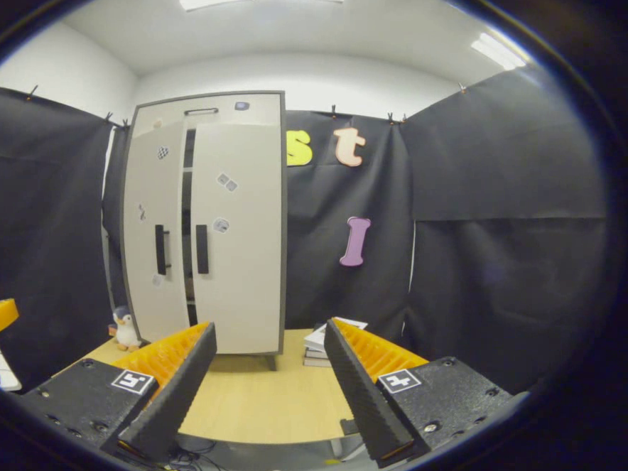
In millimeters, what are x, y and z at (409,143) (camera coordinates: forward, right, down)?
(1208, 620, -624)

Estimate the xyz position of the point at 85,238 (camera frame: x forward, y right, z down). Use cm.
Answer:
(75.6, -121.2, 1.9)

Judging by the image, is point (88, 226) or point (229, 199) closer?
point (229, 199)

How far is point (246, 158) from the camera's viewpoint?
563 millimetres

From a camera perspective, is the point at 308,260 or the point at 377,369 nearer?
the point at 377,369

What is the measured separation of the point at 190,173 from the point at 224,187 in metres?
0.10

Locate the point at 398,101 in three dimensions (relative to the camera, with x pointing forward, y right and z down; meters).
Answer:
(1.268, 0.665, -1.050)

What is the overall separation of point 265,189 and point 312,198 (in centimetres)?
61.9

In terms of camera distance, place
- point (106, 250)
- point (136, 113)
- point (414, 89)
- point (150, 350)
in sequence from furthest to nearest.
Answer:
point (414, 89)
point (106, 250)
point (136, 113)
point (150, 350)

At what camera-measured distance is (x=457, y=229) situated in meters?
0.95

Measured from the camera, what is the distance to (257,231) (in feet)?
1.96

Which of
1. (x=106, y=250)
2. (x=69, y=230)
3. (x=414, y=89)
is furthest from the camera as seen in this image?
(x=414, y=89)

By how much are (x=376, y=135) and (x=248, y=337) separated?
4.462ft

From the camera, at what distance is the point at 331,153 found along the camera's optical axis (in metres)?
1.21

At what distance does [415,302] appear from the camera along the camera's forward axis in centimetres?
124.7

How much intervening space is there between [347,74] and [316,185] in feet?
3.38

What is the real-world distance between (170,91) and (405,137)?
1691 millimetres

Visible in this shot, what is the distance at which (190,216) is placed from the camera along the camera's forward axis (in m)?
0.52

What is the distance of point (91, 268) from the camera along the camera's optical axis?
800 mm

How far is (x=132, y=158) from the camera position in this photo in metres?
0.50

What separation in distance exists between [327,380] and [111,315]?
1.35 meters

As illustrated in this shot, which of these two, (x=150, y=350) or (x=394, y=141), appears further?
(x=394, y=141)

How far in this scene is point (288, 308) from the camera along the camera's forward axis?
1.20 metres
